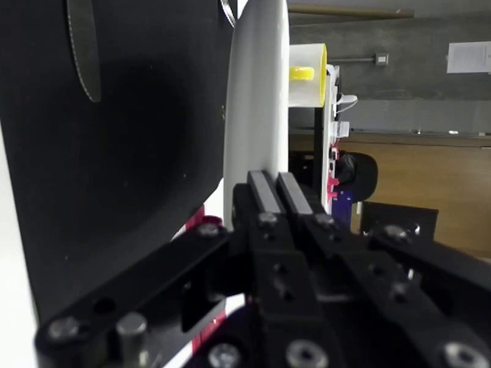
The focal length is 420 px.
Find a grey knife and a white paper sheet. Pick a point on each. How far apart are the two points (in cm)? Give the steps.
Grey knife: pixel (83, 33), depth ≈ 22.0 cm
White paper sheet: pixel (473, 56), depth ≈ 380.2 cm
Difference across the image ≈ 275.3 cm
Depth difference = 380.2 - 22.0 = 358.2 cm
Total distance = sqrt(difference across the image^2 + depth difference^2) = sqrt(275.3^2 + 358.2^2) = 451.8 cm
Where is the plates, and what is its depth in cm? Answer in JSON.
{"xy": [254, 94], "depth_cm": 19.8}
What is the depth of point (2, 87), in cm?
17.4
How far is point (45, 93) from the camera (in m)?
0.198
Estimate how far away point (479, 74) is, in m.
3.807
